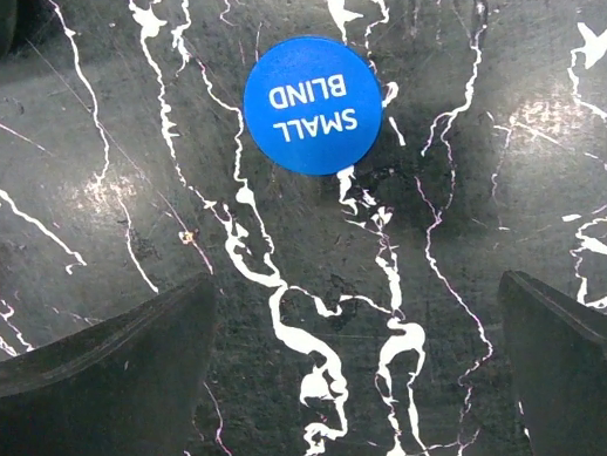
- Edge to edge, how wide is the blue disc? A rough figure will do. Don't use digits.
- five centimetres
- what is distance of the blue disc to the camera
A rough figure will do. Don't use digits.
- seventeen centimetres
